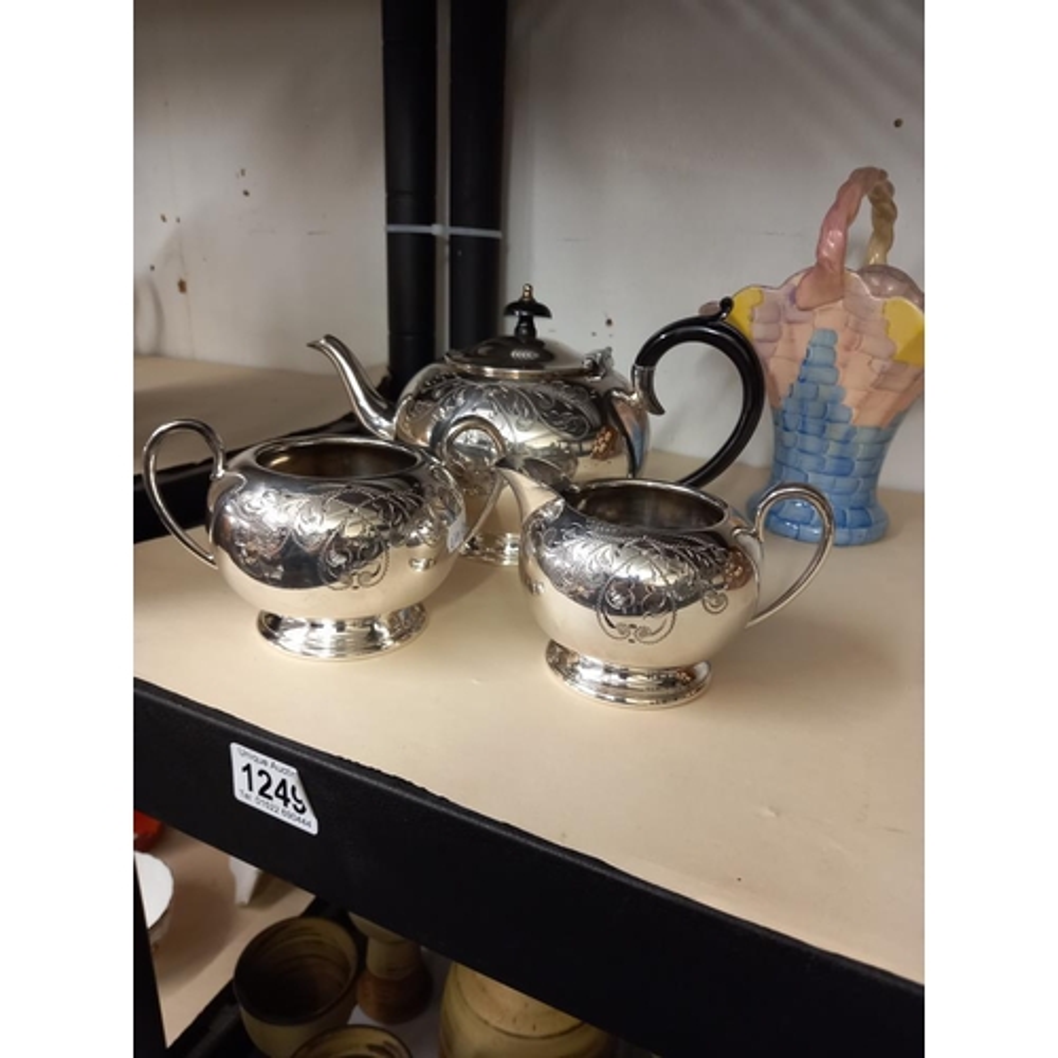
[request] Okay, and how long is the teapot lid at pixel x=525, y=350? Report lengths in centimetres. Digits only.
[reply] 9.3
[request] gripper aperture needed for the ceramic basket ornament at pixel x=836, y=367? Report lengths in centimetres. Digits only.
[reply] 9.8
[request] How long does the ceramic basket ornament at pixel x=836, y=367 measure from end to end? Report lengths in centimetres. Digits only.
[reply] 22.5
